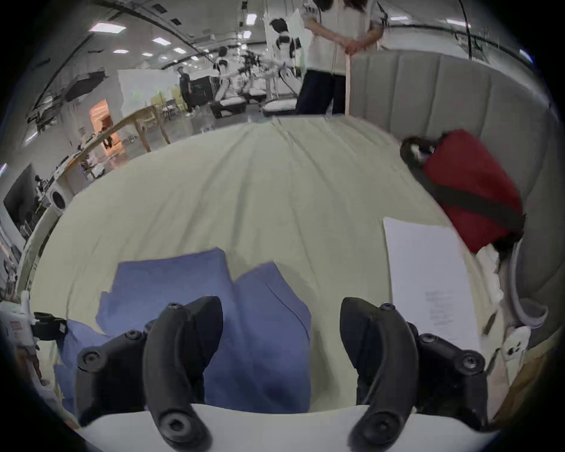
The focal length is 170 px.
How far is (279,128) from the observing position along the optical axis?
54.3cm

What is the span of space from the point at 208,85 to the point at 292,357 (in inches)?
306.78

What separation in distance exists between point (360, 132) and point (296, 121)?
0.28m

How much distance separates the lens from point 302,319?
0.14 metres

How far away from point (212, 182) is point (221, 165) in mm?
74

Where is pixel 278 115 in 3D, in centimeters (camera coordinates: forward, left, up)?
(180.0, 5.2, 136.6)

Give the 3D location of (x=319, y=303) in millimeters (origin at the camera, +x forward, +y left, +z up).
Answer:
(157, -38, -79)

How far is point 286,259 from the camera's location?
19.6 cm

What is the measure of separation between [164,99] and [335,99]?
713.7cm

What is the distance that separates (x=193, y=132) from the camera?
8.485 feet

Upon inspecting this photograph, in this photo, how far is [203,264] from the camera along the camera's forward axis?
7.54 inches

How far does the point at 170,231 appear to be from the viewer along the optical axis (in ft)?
0.79

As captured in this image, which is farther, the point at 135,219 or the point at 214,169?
the point at 214,169

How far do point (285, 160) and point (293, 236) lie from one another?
215mm

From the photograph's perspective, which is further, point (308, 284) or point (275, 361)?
point (308, 284)

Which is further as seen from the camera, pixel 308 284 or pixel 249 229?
pixel 249 229

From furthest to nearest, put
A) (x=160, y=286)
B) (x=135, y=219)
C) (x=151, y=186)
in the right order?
(x=151, y=186), (x=135, y=219), (x=160, y=286)

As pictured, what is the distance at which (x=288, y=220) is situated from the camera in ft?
0.78

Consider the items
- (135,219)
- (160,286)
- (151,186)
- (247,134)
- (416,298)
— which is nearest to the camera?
(416,298)

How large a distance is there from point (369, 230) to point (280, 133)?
0.43 metres

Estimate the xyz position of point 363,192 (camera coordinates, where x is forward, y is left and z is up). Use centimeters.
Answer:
(26.4, -13.9, 5.8)

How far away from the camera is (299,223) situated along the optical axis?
0.23 meters

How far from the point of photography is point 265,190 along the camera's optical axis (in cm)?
28.7
